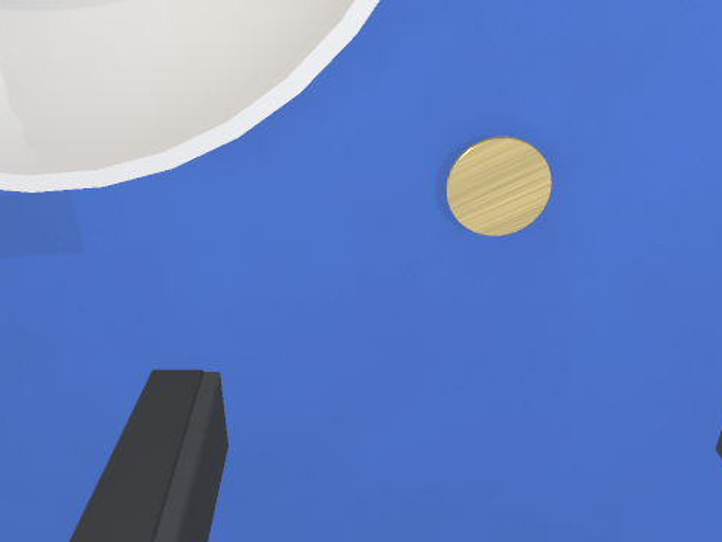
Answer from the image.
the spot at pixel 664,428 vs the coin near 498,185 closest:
The coin near 498,185.
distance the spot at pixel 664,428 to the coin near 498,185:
3.7 inches.
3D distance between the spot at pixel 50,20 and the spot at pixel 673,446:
8.0 inches.
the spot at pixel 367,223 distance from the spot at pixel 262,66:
2.7 inches.
